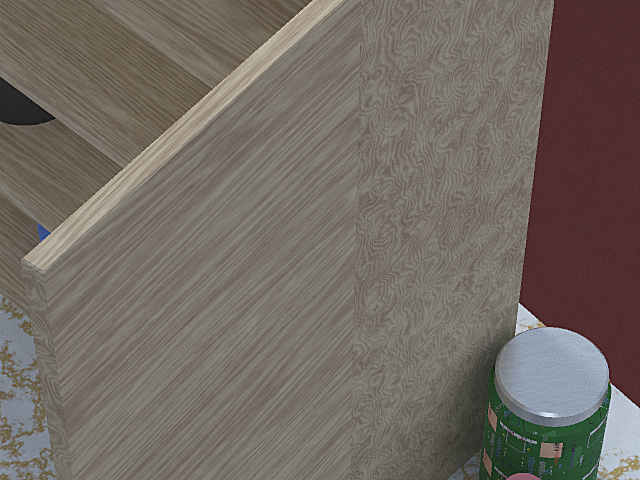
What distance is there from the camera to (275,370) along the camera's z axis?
1.237 metres

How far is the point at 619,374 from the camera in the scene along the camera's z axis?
2542 millimetres

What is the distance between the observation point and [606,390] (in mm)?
1466

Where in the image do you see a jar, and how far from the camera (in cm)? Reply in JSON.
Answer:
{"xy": [546, 407], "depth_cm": 145.1}

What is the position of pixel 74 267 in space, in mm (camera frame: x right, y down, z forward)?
(-115, 13, 984)

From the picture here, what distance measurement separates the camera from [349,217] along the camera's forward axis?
1221mm

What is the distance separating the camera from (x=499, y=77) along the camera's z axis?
1.282 m

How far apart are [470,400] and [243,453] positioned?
31.7cm

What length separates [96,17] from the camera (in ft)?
4.869

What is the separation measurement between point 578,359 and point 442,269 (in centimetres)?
16.2

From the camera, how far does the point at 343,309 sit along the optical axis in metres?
1.279

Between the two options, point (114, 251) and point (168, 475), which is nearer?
point (114, 251)

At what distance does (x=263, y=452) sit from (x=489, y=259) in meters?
0.235

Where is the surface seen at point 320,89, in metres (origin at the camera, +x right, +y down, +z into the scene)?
(0.000, -0.080, 1.110)

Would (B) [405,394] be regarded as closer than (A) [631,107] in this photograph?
Yes

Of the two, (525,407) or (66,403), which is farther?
(525,407)

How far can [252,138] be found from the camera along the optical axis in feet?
3.516

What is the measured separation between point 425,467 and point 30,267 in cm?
62.8
